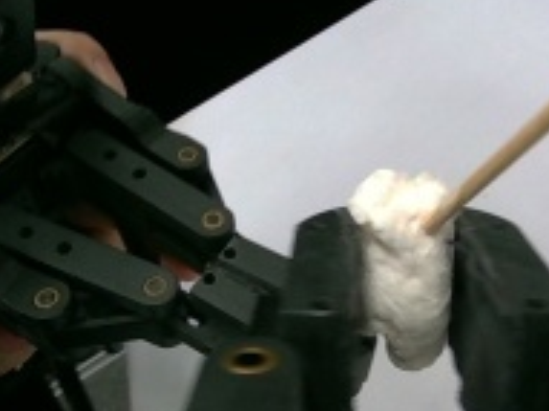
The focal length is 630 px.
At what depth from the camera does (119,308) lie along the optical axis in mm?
141

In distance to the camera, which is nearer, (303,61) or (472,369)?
(472,369)

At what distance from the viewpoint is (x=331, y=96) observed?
39.4 cm

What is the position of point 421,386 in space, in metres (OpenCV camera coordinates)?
(0.051, 0.063, 0.212)

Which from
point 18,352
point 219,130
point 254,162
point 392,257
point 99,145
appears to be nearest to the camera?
point 392,257

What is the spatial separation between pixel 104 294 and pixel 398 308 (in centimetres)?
7.6

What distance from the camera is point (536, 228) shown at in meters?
0.234

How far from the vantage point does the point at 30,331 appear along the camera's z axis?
142 millimetres

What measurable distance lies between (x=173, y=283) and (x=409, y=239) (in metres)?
0.064

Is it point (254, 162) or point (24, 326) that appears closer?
point (24, 326)

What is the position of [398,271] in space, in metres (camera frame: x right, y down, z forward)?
(0.018, 0.010, 0.088)

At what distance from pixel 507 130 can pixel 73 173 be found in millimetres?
202

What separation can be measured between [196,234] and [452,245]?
7.0 centimetres

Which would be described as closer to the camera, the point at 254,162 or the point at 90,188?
the point at 90,188

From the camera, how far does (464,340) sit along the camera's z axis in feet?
0.278

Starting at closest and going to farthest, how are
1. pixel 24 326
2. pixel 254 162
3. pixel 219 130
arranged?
pixel 24 326
pixel 254 162
pixel 219 130

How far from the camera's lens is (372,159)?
12.70 inches

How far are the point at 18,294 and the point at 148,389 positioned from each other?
6.40 inches

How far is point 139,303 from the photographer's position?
136 mm

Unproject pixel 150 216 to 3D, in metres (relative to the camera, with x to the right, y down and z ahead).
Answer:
(-0.029, 0.003, 0.155)

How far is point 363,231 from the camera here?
9.4 centimetres

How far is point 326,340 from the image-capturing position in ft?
0.230

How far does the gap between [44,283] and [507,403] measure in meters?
0.103
